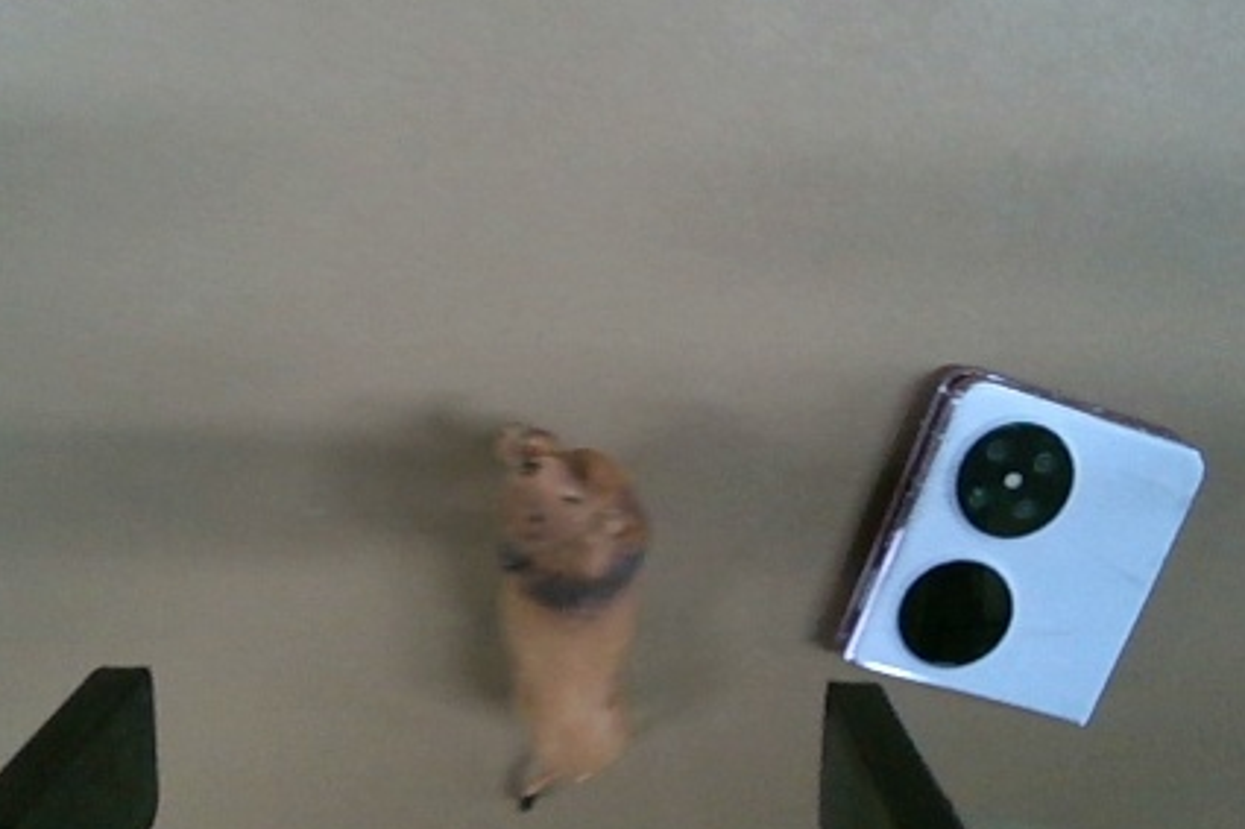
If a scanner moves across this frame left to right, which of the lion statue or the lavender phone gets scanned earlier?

The lion statue.

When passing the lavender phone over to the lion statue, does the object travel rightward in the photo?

No.

